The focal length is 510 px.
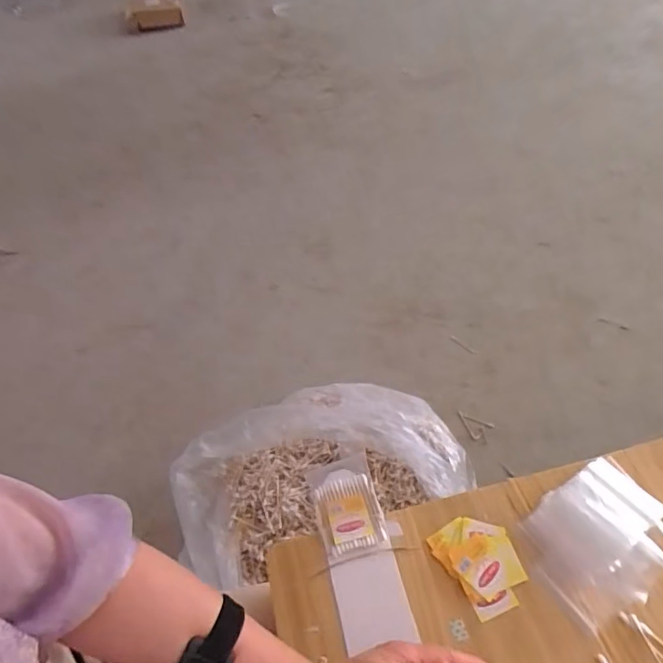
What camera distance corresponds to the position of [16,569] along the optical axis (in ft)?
0.972

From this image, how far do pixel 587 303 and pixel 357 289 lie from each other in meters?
0.570

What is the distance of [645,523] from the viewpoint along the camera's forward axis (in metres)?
0.443

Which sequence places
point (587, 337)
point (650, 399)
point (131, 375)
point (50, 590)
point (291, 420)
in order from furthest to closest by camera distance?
point (131, 375), point (587, 337), point (650, 399), point (291, 420), point (50, 590)

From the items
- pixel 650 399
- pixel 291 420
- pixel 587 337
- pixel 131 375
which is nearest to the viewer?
pixel 291 420

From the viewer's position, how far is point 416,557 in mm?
469

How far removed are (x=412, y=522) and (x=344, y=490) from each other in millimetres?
72

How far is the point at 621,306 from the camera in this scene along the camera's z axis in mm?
1223

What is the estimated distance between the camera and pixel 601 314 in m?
1.204

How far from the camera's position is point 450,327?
49.68 inches

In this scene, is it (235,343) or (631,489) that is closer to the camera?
(631,489)

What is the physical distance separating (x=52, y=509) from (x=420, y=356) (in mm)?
980

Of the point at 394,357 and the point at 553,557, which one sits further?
the point at 394,357

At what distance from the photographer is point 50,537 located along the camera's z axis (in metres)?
0.316

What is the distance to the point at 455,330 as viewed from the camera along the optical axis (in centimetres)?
125.0

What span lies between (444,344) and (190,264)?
31.85 inches

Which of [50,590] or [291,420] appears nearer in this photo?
[50,590]

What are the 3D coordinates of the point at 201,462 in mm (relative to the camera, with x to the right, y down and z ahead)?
(-242, 243, 945)

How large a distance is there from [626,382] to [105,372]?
1.280 meters

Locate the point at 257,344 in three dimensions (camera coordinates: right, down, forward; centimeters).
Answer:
(-20.0, 3.5, 137.0)

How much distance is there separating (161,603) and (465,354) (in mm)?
963

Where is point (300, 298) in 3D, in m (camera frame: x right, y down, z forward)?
(-0.087, -0.094, 1.430)

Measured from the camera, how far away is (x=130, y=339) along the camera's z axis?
1.452 m
